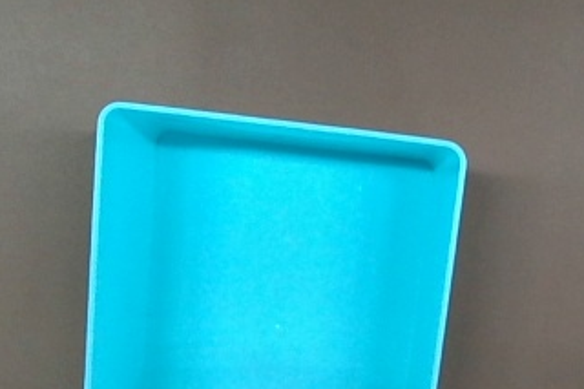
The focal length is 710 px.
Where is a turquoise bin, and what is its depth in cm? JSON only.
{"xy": [272, 256], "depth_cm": 56.9}
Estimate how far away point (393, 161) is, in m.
0.557
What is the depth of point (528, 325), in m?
0.585
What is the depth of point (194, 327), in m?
0.576
